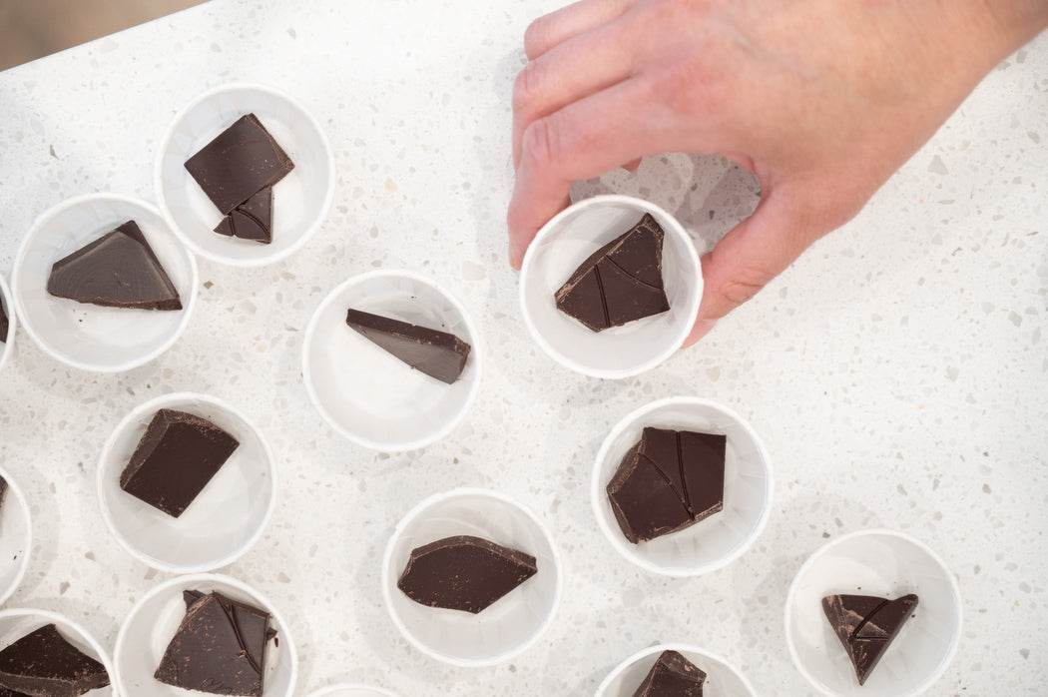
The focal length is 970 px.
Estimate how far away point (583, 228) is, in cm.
32.8
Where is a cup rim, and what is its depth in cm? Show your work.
Pixel: (669, 230)
Edge pixels: (577, 372), (642, 198)
Apparent size = sqrt((642 - 577)^2 + (372 - 198)^2) = 186 px
True size: about 5.8 cm
Distance = focal length * true size / apparent size = 970 * 5.8 / 186 = 30.2 cm
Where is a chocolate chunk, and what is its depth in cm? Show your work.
Pixel: (464, 572)
Edge pixels: (397, 581), (537, 567)
Apparent size = sqrt((537 - 397)^2 + (581 - 567)^2) = 141 px
True size: about 4.6 cm
Distance = focal length * true size / apparent size = 970 * 4.6 / 141 = 31.6 cm
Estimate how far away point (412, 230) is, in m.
0.333
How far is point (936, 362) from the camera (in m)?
0.335
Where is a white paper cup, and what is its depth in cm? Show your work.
Pixel: (87, 320)
Edge pixels: (49, 211), (146, 361)
Apparent size = sqrt((146 - 49)^2 + (361 - 211)^2) = 179 px
True size: about 6.0 cm
Distance = focal length * true size / apparent size = 970 * 6.0 / 179 = 32.5 cm
